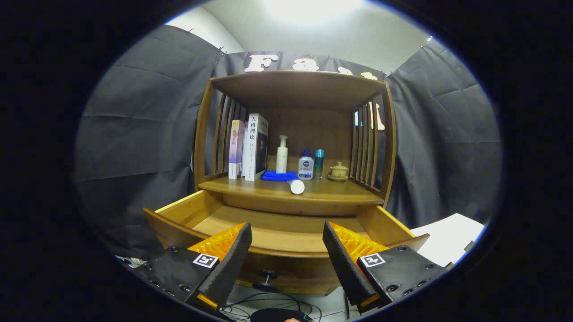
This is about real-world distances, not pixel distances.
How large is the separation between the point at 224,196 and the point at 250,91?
0.456 m

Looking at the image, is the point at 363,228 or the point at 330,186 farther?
the point at 330,186

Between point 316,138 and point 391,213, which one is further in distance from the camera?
point 391,213

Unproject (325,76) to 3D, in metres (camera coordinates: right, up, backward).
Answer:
(0.102, 0.302, -0.338)

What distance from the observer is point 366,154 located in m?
0.496

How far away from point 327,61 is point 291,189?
140.7 cm

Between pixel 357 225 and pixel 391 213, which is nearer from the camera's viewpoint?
pixel 357 225

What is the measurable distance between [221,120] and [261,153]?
8.67 inches

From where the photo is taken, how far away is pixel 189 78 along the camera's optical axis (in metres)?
0.727

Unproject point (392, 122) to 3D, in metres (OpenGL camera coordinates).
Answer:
(0.267, 0.133, -0.297)

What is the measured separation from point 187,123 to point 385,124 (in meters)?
1.089

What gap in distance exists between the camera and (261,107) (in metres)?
0.665

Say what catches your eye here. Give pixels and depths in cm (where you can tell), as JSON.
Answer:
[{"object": "table", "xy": [339, 191], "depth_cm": 42.5}, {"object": "folded blue cloth", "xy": [280, 176], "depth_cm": 53.2}, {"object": "white sheet", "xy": [448, 239]}, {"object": "brown slatted cabinet", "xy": [295, 134], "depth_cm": 67.9}]

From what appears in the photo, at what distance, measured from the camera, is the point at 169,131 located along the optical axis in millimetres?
691

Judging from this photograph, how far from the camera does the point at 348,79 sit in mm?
333

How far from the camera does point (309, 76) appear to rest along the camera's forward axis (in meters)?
0.348

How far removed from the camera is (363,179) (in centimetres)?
49.7

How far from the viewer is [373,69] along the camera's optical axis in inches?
40.04
